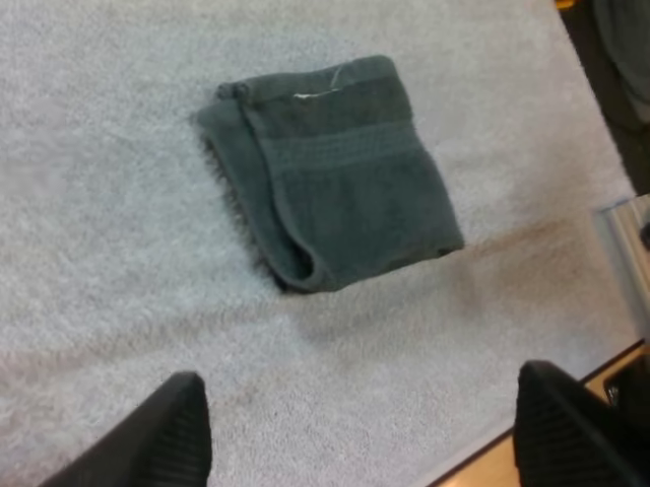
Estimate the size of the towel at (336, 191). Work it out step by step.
Actual size ≈ 14.6 cm
Edges: (288, 73), (371, 276)
Size in the image = √((371 - 288)² + (276 - 73)²) = 219 px
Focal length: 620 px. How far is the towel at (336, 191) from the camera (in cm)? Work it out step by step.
Distance = focal length · actual size / size in the image = 620 · 14.6 / 219 = 41.3 cm
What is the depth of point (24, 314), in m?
0.281
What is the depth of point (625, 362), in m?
0.545
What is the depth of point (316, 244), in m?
0.380
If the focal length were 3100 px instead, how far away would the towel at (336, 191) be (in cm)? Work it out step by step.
Distance = focal length · actual size / size in the image = 3100 · 14.6 / 219 = 206.7 cm
